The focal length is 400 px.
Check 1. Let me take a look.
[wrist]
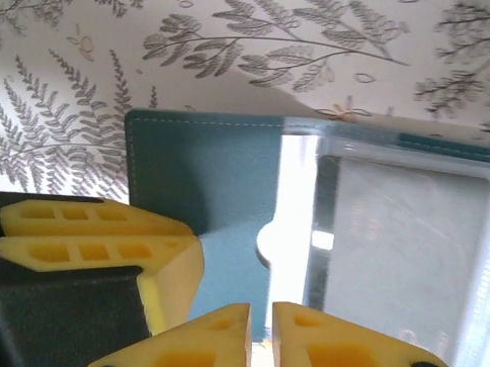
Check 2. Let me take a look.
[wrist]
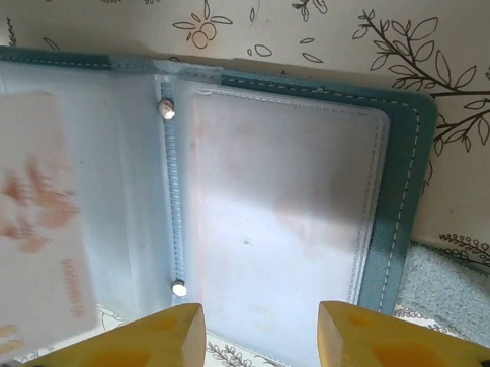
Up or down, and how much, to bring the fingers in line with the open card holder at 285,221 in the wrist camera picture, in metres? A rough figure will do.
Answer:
Moving 0.01 m up aligns it.
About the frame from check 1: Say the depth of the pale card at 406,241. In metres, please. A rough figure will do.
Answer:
About 0.14 m.
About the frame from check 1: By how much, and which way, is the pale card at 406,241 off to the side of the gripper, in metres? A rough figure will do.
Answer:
I'd say 0.05 m right.
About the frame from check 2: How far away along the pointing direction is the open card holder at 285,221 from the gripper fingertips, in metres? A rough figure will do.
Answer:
It's 0.03 m.
